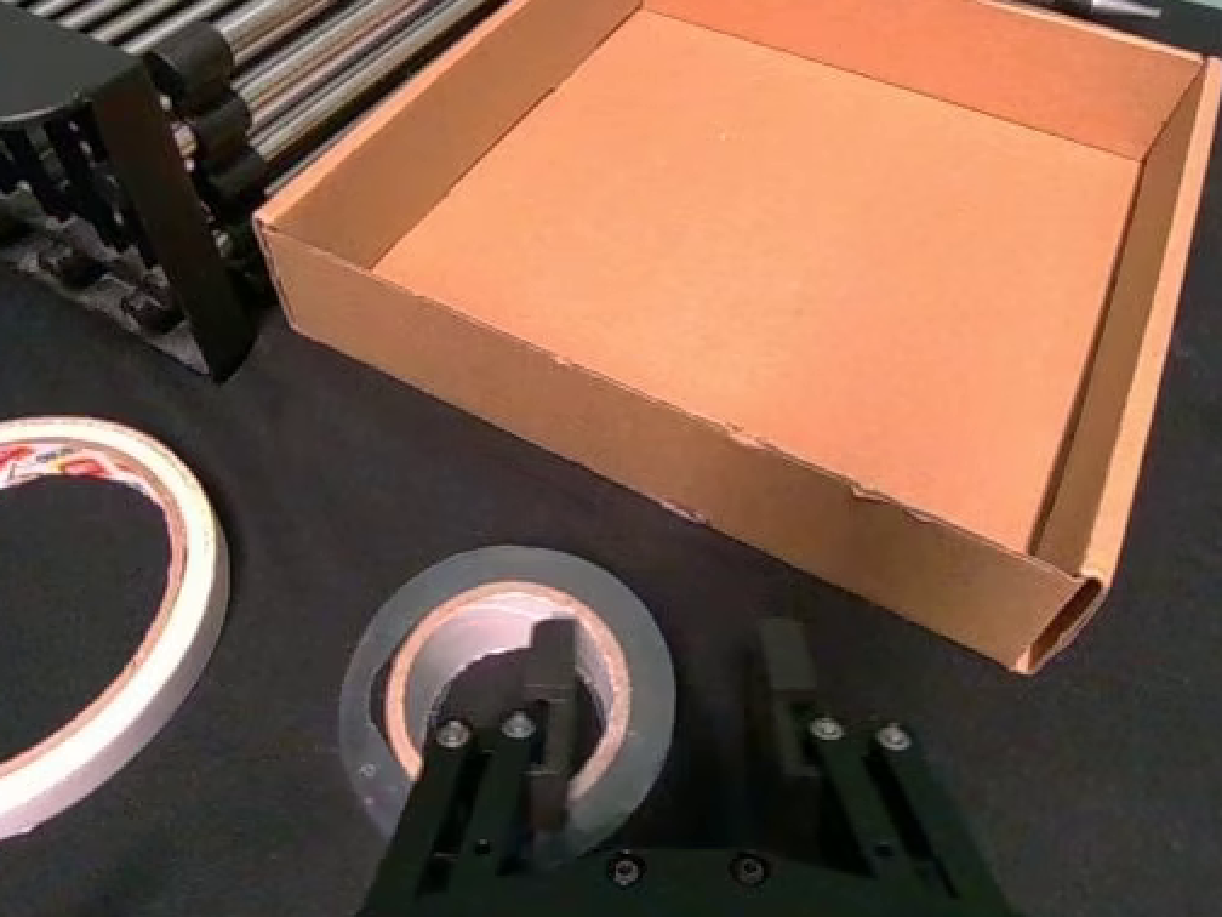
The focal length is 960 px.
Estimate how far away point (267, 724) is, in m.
0.19
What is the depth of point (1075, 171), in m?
0.31
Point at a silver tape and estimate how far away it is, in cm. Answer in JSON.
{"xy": [398, 682], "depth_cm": 18.4}
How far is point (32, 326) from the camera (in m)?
0.26
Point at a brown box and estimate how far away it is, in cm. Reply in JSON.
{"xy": [471, 343], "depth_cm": 21.5}
